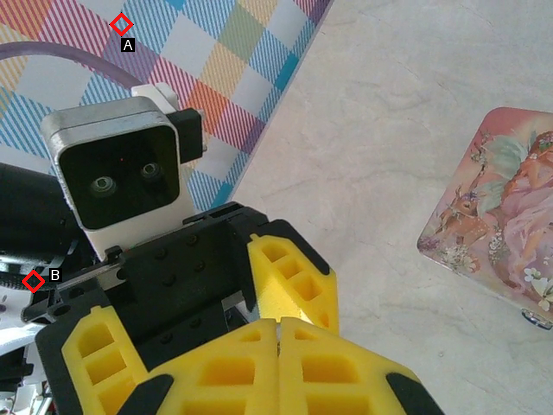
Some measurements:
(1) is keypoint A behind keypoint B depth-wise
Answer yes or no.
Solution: Yes
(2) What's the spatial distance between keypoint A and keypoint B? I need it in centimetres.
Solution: 52.8 cm
